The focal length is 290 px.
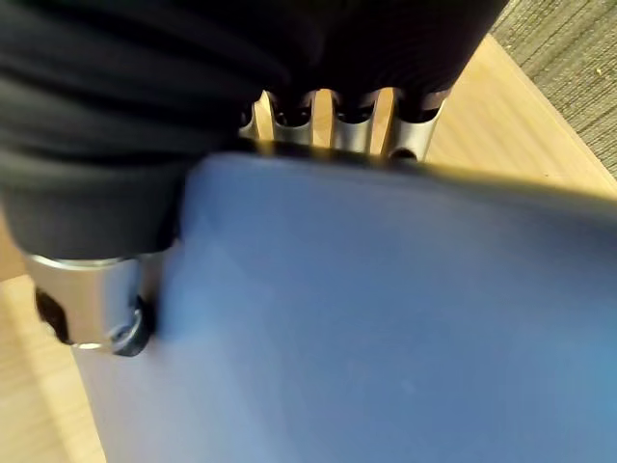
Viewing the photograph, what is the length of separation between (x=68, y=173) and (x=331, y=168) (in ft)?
0.171

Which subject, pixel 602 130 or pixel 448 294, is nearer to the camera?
pixel 448 294

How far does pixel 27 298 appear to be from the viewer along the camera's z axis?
340 mm

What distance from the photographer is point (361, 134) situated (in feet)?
0.339

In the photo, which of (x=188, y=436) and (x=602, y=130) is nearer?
(x=188, y=436)

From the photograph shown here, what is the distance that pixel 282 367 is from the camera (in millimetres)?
67

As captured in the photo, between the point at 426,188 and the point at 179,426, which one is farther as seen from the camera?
the point at 179,426

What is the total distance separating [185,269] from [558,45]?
527mm

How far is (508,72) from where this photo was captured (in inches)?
15.78

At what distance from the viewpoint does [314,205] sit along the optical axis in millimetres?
65

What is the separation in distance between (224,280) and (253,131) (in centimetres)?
4.6

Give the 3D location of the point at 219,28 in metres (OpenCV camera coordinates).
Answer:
(-0.014, -0.037, 0.048)

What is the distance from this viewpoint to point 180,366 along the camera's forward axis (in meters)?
0.089

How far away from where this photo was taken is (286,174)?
6.5 cm

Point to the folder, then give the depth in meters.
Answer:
(386, 319), 0.059 meters

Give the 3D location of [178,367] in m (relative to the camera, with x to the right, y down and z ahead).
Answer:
(-0.038, 0.038, 0.089)

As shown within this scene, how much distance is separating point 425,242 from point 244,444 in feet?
0.263

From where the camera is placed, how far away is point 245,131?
0.079 meters
